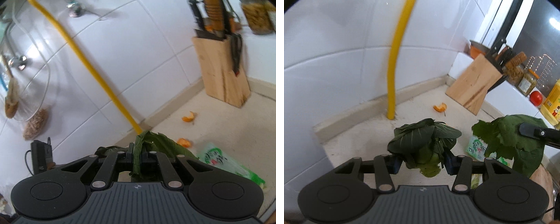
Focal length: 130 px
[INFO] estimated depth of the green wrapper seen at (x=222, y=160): 22.1 cm
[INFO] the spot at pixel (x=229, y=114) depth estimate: 29.4 cm
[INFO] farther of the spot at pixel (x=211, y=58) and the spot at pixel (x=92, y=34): The spot at pixel (x=92, y=34)
